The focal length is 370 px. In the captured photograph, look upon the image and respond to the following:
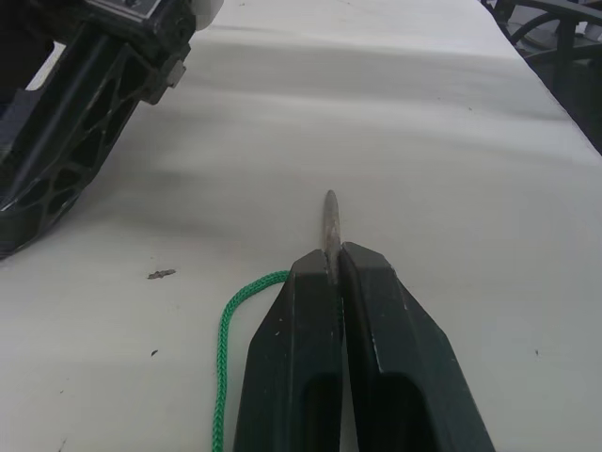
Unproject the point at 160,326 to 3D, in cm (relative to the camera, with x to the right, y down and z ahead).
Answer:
(-3.6, 2.6, 9.3)

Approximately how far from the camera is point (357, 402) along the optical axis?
0.065 m

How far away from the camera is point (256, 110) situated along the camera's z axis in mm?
165

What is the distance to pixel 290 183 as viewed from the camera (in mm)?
133

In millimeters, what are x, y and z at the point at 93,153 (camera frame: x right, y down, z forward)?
(-60, -21, 107)

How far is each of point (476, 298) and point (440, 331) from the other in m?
0.043

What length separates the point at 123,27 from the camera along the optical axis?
0.322ft

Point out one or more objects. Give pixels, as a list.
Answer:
- lace (225, 353)

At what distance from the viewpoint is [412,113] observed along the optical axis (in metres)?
0.176

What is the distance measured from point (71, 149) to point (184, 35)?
48 millimetres

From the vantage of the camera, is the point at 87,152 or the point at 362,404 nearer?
the point at 362,404

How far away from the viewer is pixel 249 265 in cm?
10.7

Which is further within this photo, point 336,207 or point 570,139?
point 570,139

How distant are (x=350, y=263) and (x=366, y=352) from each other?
0.92 inches

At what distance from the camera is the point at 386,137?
16.0cm

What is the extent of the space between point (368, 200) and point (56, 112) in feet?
0.311

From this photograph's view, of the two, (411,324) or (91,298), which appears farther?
(91,298)

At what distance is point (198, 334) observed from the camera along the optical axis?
9.2cm
